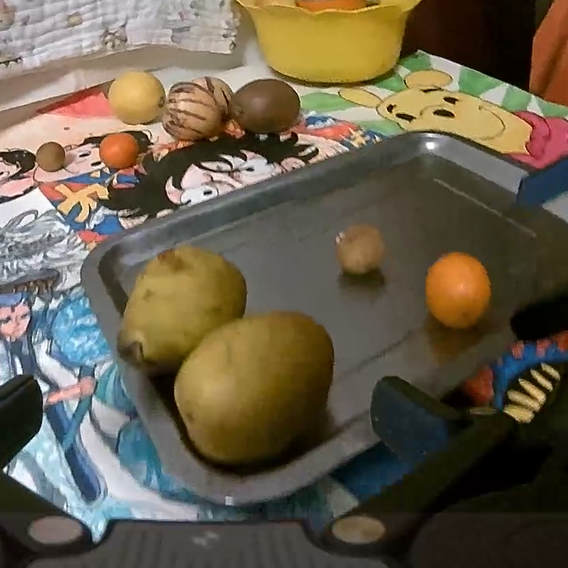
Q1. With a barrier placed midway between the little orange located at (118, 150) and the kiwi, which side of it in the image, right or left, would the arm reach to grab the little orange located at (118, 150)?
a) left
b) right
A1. a) left

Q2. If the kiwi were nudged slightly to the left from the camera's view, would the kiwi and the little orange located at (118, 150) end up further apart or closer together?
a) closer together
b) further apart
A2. a) closer together

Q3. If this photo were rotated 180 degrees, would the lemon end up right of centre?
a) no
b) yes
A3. b) yes

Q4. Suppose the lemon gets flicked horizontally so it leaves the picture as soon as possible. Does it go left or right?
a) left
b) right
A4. a) left

